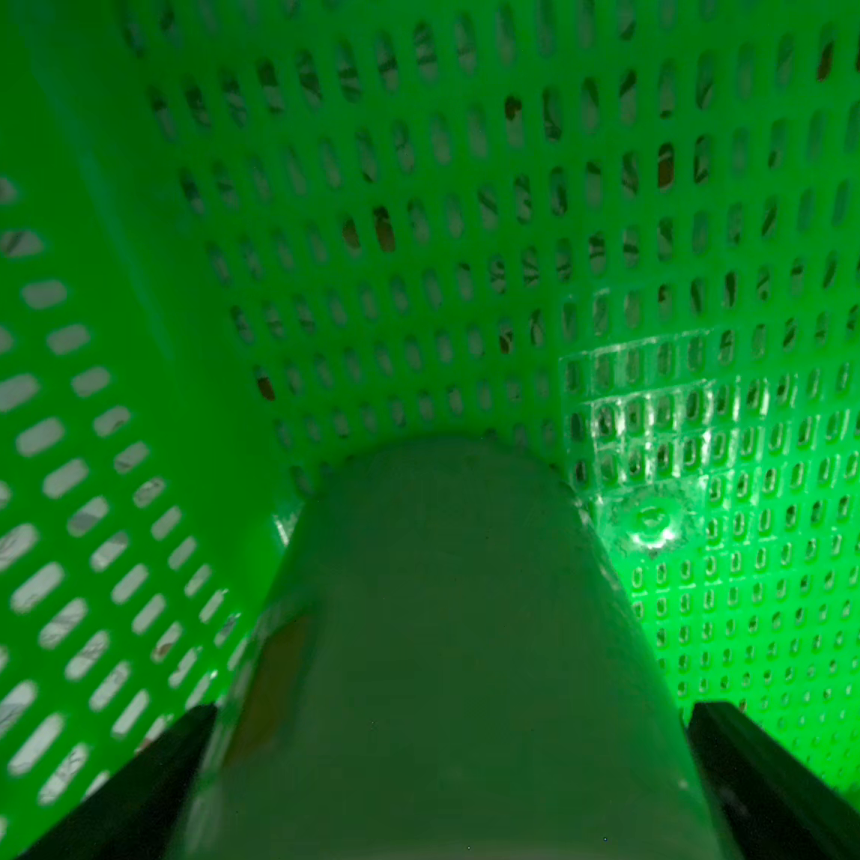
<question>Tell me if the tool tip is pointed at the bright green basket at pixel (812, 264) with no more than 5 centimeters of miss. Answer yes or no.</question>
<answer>No</answer>
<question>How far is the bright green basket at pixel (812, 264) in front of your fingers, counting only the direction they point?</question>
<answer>Around 0.05 meters</answer>
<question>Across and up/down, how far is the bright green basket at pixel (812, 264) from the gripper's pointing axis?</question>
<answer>Right: 0.07 meters, up: 0.07 meters</answer>
